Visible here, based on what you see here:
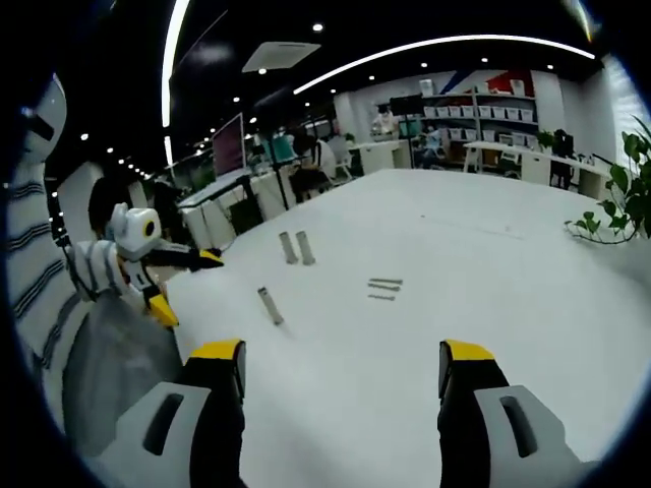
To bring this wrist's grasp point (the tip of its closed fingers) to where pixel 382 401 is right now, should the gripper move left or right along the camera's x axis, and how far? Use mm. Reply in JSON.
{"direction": "right", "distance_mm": 43}

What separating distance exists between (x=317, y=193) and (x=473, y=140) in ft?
12.70

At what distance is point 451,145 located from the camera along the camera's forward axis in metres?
4.11

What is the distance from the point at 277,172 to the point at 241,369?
6.833 feet

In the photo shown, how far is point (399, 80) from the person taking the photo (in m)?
4.11

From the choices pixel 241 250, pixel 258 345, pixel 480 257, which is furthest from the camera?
pixel 241 250

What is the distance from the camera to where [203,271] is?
0.50 m

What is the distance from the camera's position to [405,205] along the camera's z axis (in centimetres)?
59.9

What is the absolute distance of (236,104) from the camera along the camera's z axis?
3629mm

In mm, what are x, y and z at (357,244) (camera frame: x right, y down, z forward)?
(47, -10, 457)

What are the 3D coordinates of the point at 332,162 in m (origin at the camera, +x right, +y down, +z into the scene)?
(-0.040, -1.030, 2.416)

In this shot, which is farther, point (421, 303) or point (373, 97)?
point (373, 97)

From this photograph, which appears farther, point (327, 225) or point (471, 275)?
point (327, 225)

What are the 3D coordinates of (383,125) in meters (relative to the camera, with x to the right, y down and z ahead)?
(1.069, -2.726, 4.131)

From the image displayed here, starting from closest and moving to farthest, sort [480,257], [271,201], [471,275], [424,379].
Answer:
[424,379] → [471,275] → [480,257] → [271,201]

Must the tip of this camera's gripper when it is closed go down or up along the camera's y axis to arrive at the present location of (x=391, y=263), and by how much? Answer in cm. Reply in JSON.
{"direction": "up", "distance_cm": 3.6}

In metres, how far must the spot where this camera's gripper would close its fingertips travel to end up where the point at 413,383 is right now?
0.12

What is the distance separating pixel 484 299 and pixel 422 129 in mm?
4771

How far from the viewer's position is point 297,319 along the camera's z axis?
0.978 ft

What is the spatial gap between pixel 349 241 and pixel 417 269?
0.18 metres

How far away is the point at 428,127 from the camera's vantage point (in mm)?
4278

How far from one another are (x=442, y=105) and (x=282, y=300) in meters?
5.51

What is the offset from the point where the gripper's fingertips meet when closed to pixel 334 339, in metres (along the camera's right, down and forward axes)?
(-0.006, 0.052, 0.131)

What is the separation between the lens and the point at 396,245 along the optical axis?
422mm

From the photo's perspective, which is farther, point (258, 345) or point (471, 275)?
point (471, 275)

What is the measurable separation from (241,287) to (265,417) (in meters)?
0.28

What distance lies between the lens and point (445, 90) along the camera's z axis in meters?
3.73
